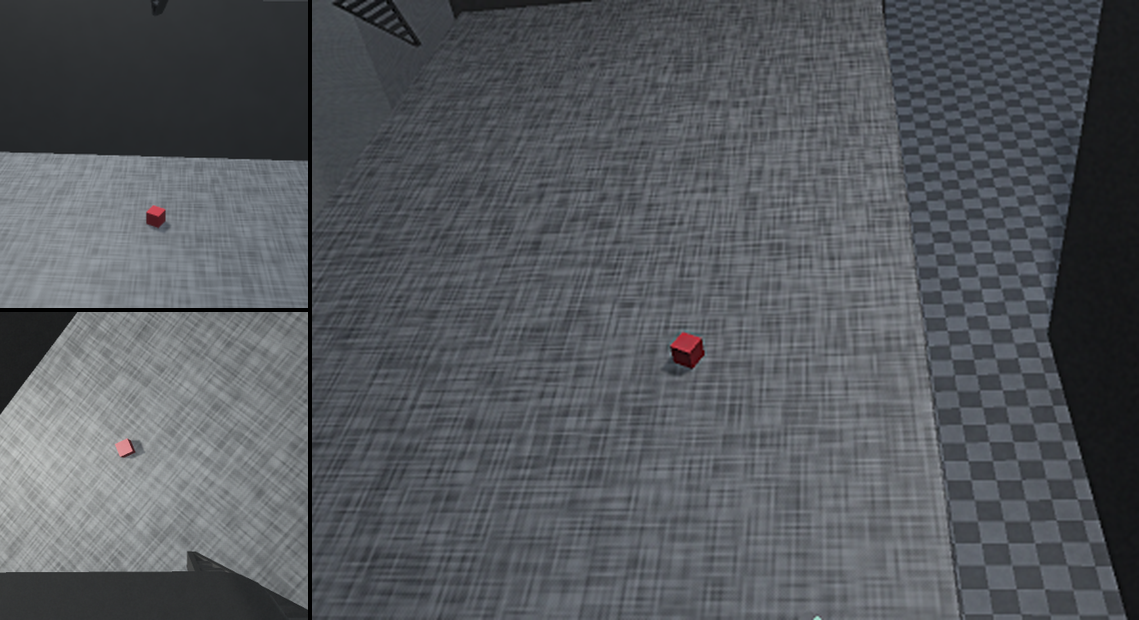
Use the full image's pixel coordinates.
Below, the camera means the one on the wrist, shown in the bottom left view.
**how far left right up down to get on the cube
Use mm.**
right: 7; up: 8

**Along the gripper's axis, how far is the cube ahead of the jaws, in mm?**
292

